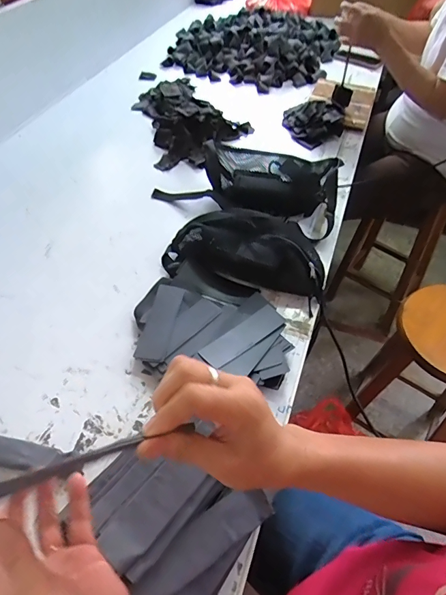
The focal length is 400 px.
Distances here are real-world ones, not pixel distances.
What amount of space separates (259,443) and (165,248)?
0.543 meters

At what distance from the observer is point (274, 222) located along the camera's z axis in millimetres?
717

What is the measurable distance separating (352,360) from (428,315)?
622 mm

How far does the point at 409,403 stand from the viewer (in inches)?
54.96

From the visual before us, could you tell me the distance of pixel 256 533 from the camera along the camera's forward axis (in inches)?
18.45

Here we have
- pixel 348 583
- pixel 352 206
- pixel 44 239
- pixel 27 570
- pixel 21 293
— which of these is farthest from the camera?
pixel 352 206

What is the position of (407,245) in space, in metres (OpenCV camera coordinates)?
(0.906, -0.256, 1.954)

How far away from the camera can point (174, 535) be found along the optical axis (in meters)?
0.411

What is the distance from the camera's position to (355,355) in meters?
1.633

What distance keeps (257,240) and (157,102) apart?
0.660 meters

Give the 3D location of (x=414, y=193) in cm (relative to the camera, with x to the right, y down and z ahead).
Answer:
(52.4, -28.4, 108.6)

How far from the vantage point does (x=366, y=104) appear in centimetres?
114.4

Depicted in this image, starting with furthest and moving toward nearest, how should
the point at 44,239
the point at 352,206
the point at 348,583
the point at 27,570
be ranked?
the point at 352,206, the point at 44,239, the point at 348,583, the point at 27,570

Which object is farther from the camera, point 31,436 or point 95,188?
point 95,188

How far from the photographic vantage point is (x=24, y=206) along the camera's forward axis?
856mm

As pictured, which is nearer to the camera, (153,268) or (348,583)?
(348,583)

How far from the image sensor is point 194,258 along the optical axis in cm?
74.3

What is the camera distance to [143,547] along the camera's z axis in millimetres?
395

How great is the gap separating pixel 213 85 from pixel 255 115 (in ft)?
0.660

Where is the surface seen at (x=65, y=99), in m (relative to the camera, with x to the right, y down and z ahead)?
(-0.497, -0.622, 1.254)

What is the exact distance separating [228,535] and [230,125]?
96.4cm

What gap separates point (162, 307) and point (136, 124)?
653 millimetres
